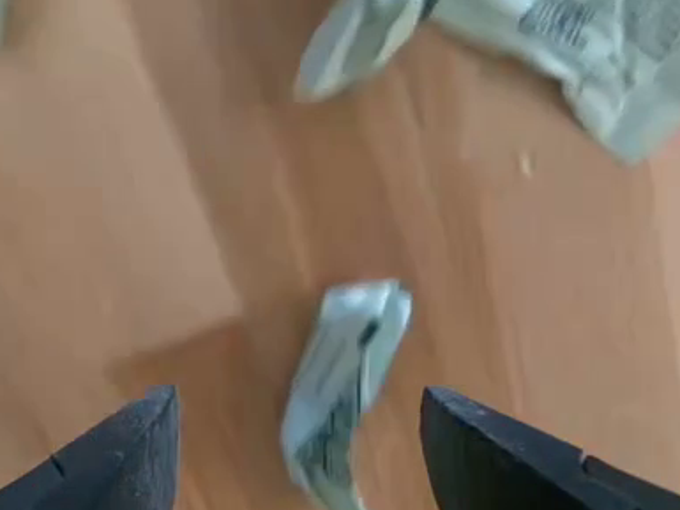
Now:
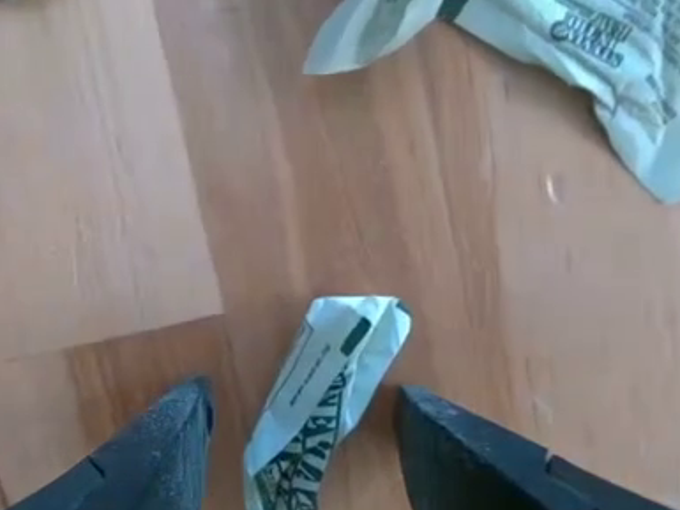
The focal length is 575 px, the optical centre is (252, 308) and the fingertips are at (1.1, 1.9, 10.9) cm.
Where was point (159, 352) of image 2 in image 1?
[190, 356]
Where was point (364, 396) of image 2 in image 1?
[379, 372]
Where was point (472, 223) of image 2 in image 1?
[456, 203]
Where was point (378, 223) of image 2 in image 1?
[373, 215]
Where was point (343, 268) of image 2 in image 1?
[344, 261]
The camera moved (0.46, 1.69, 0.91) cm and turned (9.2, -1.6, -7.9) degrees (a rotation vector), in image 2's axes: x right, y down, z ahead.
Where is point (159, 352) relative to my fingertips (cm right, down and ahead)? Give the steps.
Same point in image 1: (190, 356)
Lens distortion: small
Corrected for the turn = (190, 356) rotated by (-9.2, 1.6, 7.9) degrees = (192, 442)
Disparity in y = 442 - 352 = 90 px
Pixels from centre = 442 - 308 = 134 px
Depth = (focal length * move down - pixels from centre * move ahead) / disparity = (575 * 1.69 - 134 * 0.91) / 90 = (971.75 - 121.94) / 90 = 849.81 / 90 = 9.4 cm
Right of the camera = (x - centre x) * depth / focal length = (159 - 252) * 9.4 / 575 = -1.5 cm
Down from the camera = (y - centre y) * depth / focal length = (352 - 308) * 9.4 / 575 = 0.7 cm
Offset = (right, down, depth) - fingertips = (-1.5, 0.7, 9.4) - (1.1, 1.9, 10.9) = (-2.6, -1.2, -1.5) cm
Is that point where the fingertips would close? maybe
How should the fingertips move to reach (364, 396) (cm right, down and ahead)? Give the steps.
Same point in image 1: (379, 372)
Lens distortion: small
Corrected for the turn = (379, 372) rotated by (-9.2, 1.6, 7.9) degrees = (384, 487)
Disparity in y = 487 - 396 = 91 px
Pixels from centre = 487 - 308 = 179 px
Depth = (focal length * move down - pixels from centre * move ahead) / disparity = (575 * 1.69 - 179 * 0.91) / 91 = (971.75 - 162.89) / 91 = 808.86 / 91 = 8.9 cm
Right of the camera = (x - centre x) * depth / focal length = (364 - 252) * 8.9 / 575 = 1.7 cm
Down from the camera = (y - centre y) * depth / focal length = (396 - 308) * 8.9 / 575 = 1.4 cm
Offset = (right, down, depth) - fingertips = (1.7, 1.4, 8.9) - (1.1, 1.9, 10.9) = (0.6, -0.5, -2.0) cm
Is that point where the fingertips would close? maybe
